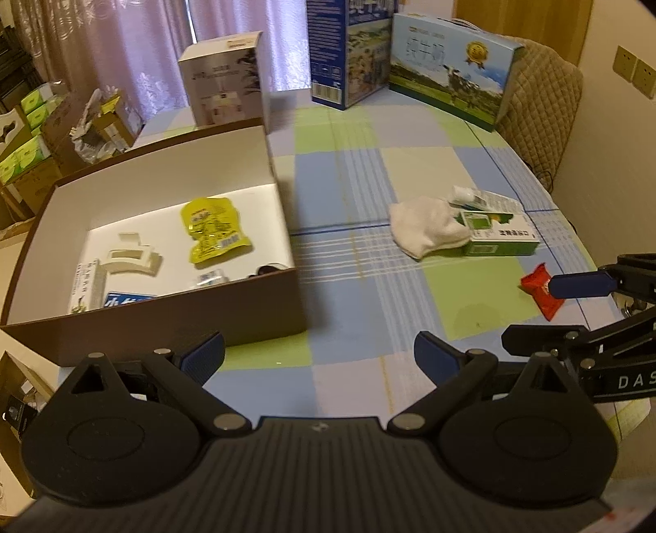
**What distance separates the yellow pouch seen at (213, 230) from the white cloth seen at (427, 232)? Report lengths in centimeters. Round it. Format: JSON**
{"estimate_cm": 26}

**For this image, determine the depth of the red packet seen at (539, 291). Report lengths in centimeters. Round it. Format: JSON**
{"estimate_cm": 29}

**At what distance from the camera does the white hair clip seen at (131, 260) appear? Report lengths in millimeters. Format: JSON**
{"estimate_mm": 327}

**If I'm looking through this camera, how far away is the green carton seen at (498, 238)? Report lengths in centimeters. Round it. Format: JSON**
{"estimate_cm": 33}

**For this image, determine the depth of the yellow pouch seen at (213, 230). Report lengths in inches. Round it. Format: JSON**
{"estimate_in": 14}

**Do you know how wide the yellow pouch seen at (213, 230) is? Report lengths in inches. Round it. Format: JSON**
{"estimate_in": 3}

